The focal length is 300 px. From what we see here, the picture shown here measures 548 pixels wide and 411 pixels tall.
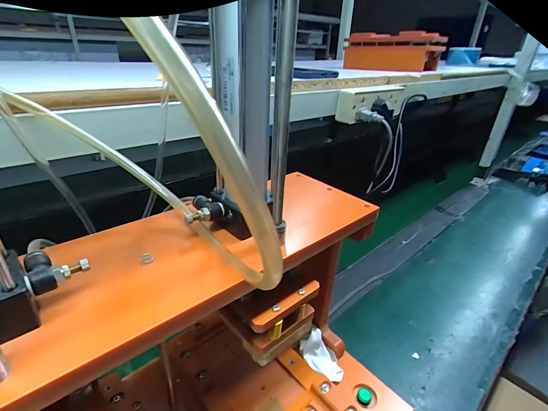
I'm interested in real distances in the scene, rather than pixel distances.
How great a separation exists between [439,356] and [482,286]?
0.325m

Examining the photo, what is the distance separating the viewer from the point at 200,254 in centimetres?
22.6

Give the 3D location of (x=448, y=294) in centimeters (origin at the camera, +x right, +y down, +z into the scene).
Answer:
(43.1, 22.1, 75.0)

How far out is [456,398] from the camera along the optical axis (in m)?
0.505

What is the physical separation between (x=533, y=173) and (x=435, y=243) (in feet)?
3.167

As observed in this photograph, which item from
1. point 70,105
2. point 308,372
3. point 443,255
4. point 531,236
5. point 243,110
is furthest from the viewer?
point 531,236

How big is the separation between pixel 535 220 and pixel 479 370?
3.019 ft

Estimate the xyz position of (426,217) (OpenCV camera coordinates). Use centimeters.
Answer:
(51.7, 3.9, 103.0)

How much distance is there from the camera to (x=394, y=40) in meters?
0.814

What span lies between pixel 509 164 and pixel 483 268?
3.616ft

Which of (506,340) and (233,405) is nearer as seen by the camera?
(233,405)

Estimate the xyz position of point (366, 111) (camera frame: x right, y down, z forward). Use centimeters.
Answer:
(15.1, -15.4, 50.0)

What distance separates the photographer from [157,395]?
14.36 inches

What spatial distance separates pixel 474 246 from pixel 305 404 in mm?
870

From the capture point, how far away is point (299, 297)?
0.866 ft

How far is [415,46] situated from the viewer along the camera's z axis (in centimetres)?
78.8

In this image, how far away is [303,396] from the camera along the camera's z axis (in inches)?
13.36

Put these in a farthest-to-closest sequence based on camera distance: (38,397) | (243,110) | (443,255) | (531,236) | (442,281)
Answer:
(531,236) → (443,255) → (442,281) → (243,110) → (38,397)

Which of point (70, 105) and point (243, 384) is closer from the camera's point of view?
point (70, 105)

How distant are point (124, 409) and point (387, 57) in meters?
0.937

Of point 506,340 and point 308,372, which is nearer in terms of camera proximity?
point 308,372

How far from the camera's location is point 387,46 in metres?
0.833

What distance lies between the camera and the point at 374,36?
0.854 metres
